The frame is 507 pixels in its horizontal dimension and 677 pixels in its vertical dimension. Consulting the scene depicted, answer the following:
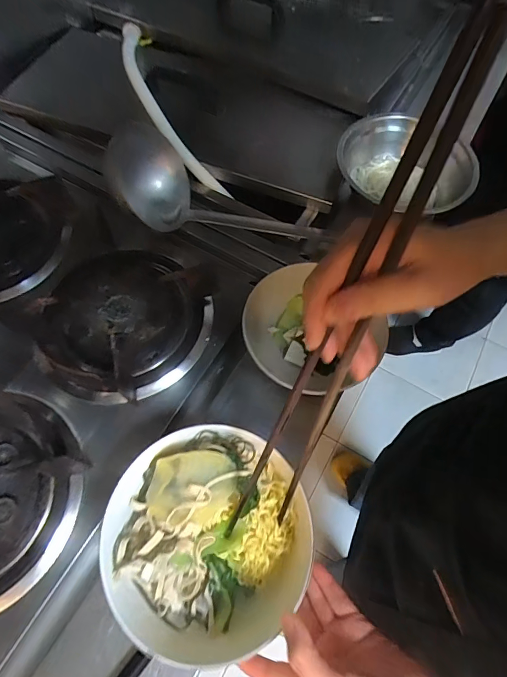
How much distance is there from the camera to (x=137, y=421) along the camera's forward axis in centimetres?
44.3

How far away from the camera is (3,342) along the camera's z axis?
0.46 metres

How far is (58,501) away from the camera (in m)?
0.41

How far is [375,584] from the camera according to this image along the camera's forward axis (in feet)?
1.75

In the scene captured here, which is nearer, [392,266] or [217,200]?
[392,266]

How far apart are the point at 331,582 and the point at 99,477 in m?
0.26

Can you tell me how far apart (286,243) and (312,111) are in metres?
0.24

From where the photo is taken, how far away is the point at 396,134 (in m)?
0.59

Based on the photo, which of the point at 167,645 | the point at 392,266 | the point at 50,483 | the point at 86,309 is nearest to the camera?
the point at 392,266

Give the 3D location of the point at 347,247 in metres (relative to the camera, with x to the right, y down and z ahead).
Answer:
(0.055, -0.052, 0.228)

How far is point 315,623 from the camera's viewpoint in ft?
1.06

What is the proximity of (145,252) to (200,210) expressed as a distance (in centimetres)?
10.2

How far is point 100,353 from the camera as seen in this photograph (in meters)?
0.47

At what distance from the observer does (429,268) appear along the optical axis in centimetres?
22.0

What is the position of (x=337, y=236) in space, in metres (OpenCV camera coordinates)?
(0.111, -0.135, 0.523)

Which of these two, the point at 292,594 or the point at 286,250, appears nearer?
the point at 292,594

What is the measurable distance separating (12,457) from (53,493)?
56 mm

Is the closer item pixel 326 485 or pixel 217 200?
pixel 217 200

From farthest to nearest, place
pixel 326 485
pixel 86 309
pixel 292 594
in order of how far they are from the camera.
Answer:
pixel 326 485
pixel 86 309
pixel 292 594

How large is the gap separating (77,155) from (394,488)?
69.0 centimetres

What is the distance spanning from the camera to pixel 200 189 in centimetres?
60.0

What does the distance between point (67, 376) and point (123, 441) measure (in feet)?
0.34

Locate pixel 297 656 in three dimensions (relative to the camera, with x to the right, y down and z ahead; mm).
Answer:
(29, 213, 264)
